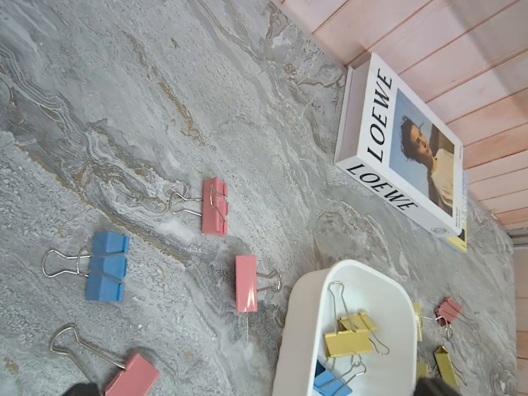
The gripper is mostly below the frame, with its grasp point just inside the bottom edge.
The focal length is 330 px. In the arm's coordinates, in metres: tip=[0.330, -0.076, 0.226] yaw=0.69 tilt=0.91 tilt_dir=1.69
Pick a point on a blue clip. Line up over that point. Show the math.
Blue clip: at (112, 245)
Where the gripper would land: (103, 333)
Offset right in the image: about -0.005 m (measured parallel to the ground, though from here the point appears right of the landing spot)
Offset up in the image: about 0.062 m
Image right, in the arm's axes = (cos(yaw), sin(yaw)) = (cos(0.69), sin(0.69)) = (0.771, 0.637)
Image up, in the arm's axes = (-sin(yaw), cos(yaw)) = (-0.637, 0.771)
Move = offset right * image right + offset up * image up = -0.005 * (0.771, 0.637) + 0.062 * (-0.637, 0.771) = (-0.043, 0.045) m
Goal = tip + move = (0.330, -0.076) + (-0.043, 0.045) = (0.287, -0.031) m
Distance to move = sqrt((-0.043)^2 + 0.045^2) = 0.062 m
Lined up before the move (within 0.02 m)? 0.062 >= 0.02, so no
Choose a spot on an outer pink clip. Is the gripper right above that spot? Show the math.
Outer pink clip: at (246, 264)
Where the gripper would land: (103, 333)
Offset right in the image: about 0.117 m
Offset up in the image: about 0.054 m
Image right, in the arm's axes = (cos(yaw), sin(yaw)) = (cos(0.69), sin(0.69)) = (0.771, 0.637)
Image up, in the arm's axes = (-sin(yaw), cos(yaw)) = (-0.637, 0.771)
Move = offset right * image right + offset up * image up = 0.117 * (0.771, 0.637) + 0.054 * (-0.637, 0.771) = (0.056, 0.116) m
Goal = tip + move = (0.330, -0.076) + (0.056, 0.116) = (0.386, 0.040) m
Distance to move = sqrt(0.056^2 + 0.116^2) = 0.129 m
Lined up (within 0.02 m)? 0.129 >= 0.02, so no
